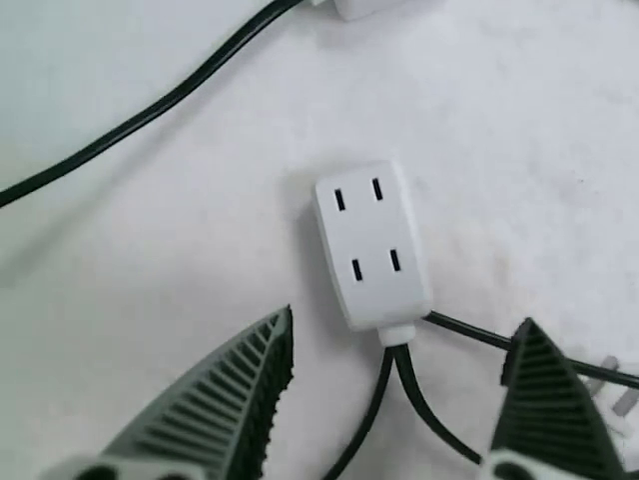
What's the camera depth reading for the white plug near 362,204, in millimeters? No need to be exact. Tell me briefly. Looks like 141 millimetres.
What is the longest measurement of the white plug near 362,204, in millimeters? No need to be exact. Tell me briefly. My estimate is 58 millimetres.
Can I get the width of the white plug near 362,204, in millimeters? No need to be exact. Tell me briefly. Roughly 29 millimetres.
